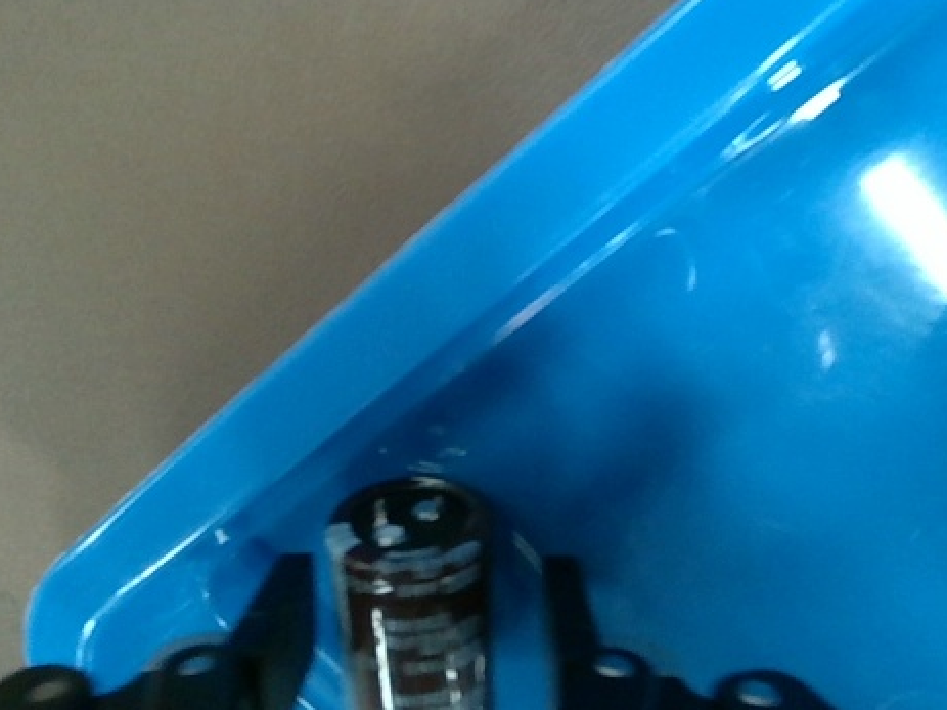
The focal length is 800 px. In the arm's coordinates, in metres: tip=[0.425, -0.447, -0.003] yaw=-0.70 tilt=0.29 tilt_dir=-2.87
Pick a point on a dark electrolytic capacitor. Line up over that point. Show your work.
Dark electrolytic capacitor: at (412, 635)
Going straight down, the gripper lands at: (425, 625)
Error right in the picture ≈ 0.005 m
Error up in the picture ≈ 0.019 m
Picture right, in the arm's axes = (cos(yaw), sin(yaw)) = (cos(-0.70), sin(-0.70)) = (0.765, -0.644)
Picture up, in the arm's axes = (-sin(yaw), cos(yaw)) = (0.644, 0.765)
Move = error right · picture right + error up · picture up = 0.005 · (0.765, -0.644) + 0.019 · (0.644, 0.765) = (0.016, 0.011) m
Target = tip + move = (0.425, -0.447) + (0.016, 0.011) = (0.441, -0.436) m
Length of the move = √(0.016² + 0.011²) = 0.019 m
Lined up before moving (within 0.02 m)? 0.019 < 0.02, so yes
